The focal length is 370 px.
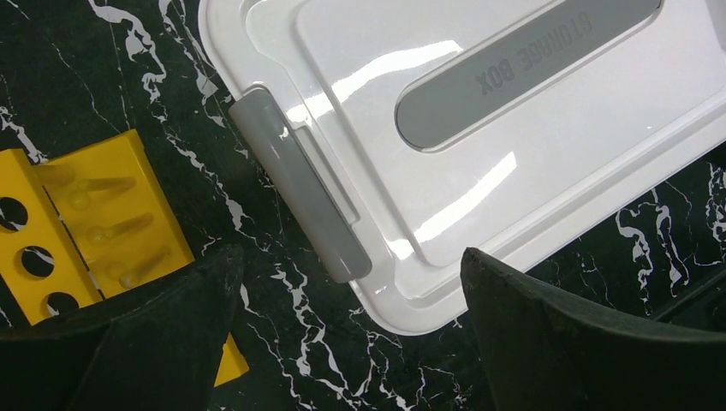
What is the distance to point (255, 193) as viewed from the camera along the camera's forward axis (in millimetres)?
328

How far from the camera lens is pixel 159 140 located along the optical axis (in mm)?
308

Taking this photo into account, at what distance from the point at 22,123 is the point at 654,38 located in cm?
44.0

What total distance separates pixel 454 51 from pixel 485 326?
135 millimetres

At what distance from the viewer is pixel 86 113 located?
0.30m

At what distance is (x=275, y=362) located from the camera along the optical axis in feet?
1.16

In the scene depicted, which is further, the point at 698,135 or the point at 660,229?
the point at 660,229

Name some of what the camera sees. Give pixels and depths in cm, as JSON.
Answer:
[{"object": "grey handle", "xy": [300, 184], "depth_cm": 18.3}]

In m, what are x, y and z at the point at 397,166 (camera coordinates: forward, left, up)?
(0.189, -0.021, 0.022)

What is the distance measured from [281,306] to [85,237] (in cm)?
17.2

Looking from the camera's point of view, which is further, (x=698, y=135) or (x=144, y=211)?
(x=144, y=211)

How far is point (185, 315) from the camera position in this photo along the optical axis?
0.328 feet

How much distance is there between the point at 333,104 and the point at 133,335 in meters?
0.14

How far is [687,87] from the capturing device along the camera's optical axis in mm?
211

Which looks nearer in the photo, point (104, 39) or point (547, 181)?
point (547, 181)

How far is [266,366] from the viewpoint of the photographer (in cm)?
35.3

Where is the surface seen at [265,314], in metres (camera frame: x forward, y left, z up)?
(0.345, 0.084, -0.098)

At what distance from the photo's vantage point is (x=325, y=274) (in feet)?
1.15
